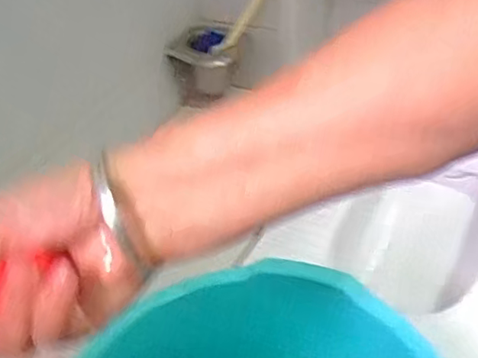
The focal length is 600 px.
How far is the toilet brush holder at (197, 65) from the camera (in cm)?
114.7
